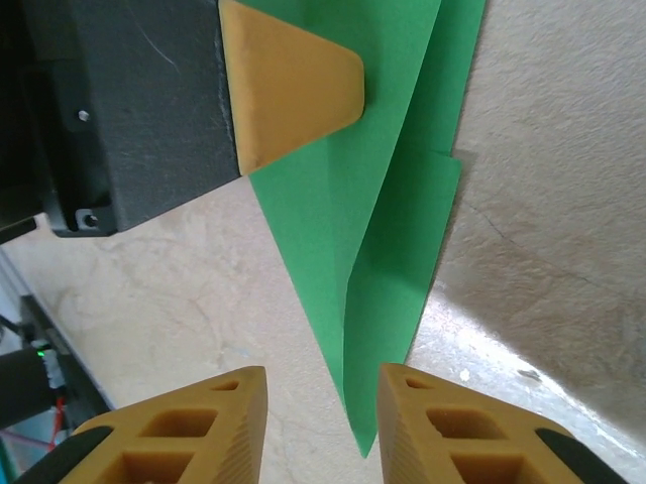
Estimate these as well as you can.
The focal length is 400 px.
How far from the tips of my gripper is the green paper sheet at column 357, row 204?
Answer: 2.2 in
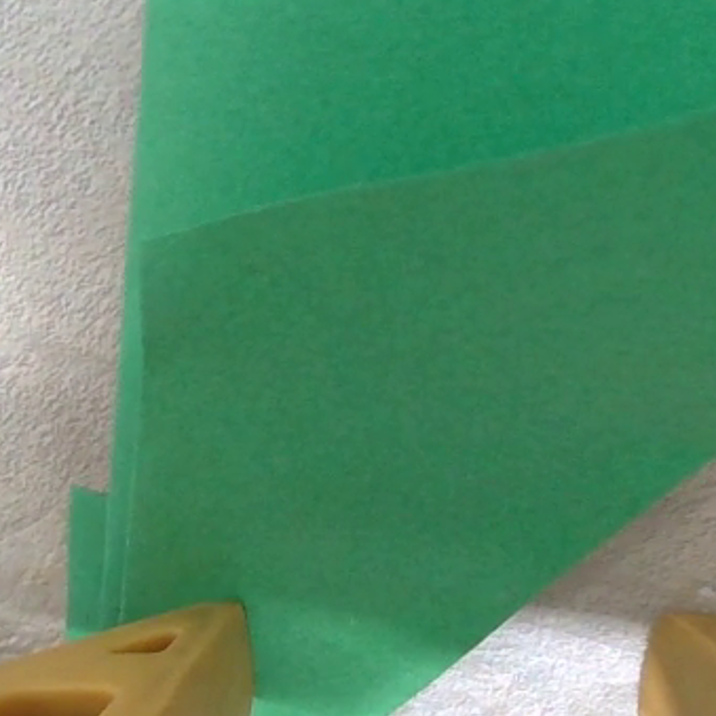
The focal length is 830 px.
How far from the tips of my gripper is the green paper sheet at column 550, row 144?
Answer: 2.2 in
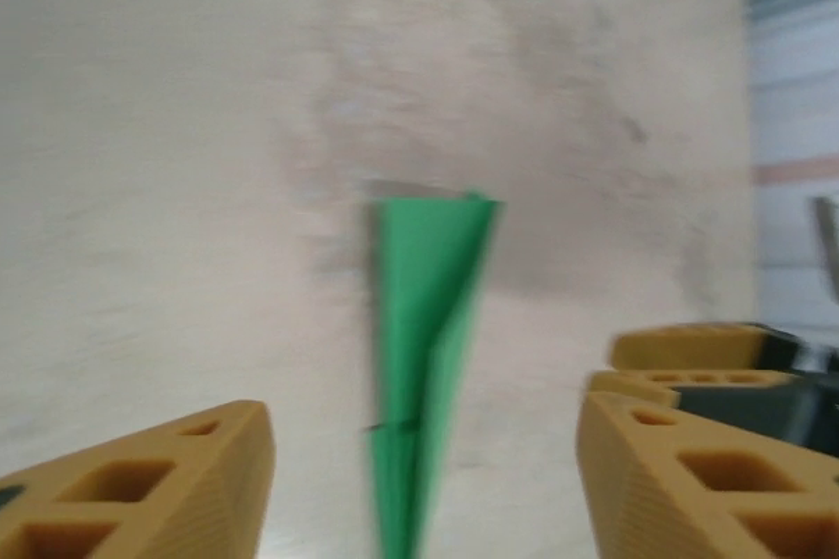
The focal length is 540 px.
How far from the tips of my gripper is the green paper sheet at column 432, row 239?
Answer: 6.6 in
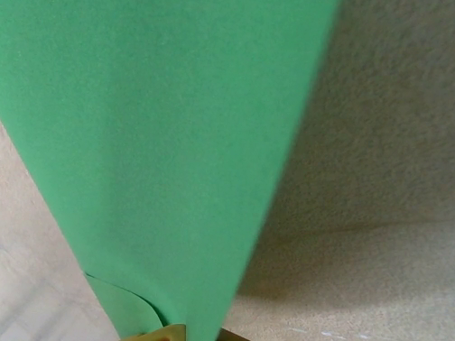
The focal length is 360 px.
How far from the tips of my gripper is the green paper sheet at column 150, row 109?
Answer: 2.3 in
